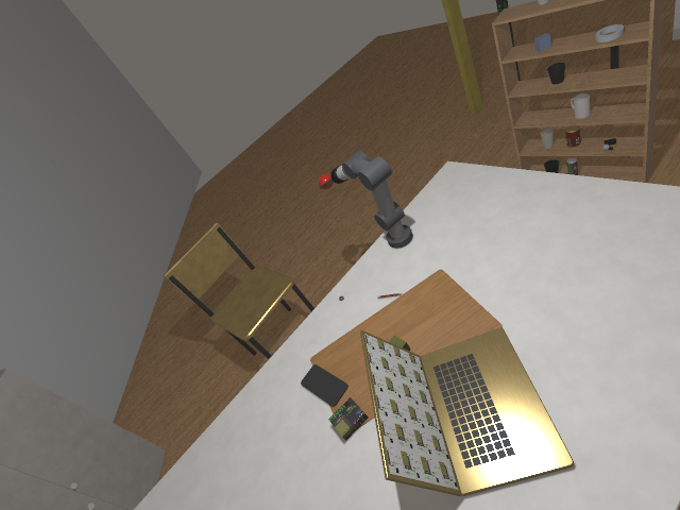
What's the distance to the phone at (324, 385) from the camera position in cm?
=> 119.9
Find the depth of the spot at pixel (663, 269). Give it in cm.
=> 99.6
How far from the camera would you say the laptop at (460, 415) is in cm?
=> 95.7
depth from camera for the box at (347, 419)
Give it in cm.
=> 106.7
